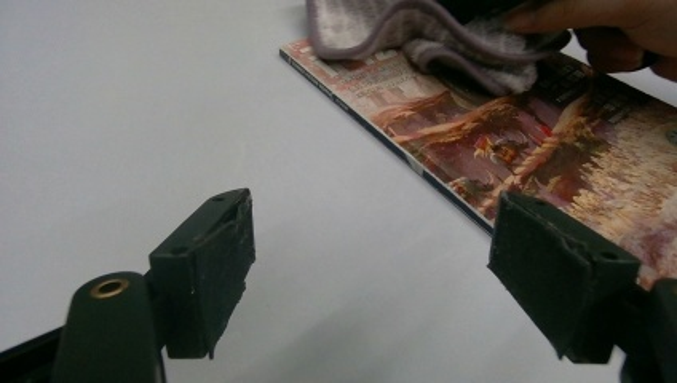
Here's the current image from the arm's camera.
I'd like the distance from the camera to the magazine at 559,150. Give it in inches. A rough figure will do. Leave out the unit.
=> 8
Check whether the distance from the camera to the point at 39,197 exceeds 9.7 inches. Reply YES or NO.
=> NO
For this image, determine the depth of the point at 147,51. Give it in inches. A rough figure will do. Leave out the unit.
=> 9
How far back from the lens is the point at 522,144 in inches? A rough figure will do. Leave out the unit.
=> 8
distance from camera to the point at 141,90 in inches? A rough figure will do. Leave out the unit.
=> 8
